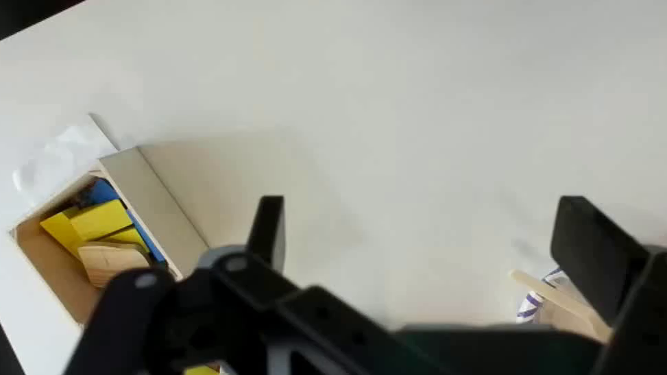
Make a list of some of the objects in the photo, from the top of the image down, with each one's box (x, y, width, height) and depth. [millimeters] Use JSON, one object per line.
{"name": "clear plastic bag", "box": [12, 115, 106, 92], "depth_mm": 523}
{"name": "wooden box", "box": [10, 147, 198, 177], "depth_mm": 472}
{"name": "blue block", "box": [85, 179, 35, 26], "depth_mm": 495}
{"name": "yellow block", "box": [71, 200, 61, 41], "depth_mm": 500}
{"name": "yellow block", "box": [40, 206, 43, 52], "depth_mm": 506}
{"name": "yellow block", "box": [100, 226, 49, 28], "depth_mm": 501}
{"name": "wooden block", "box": [78, 242, 71, 46], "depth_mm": 505}
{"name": "wooden stick", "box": [509, 269, 102, 74], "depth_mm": 435}

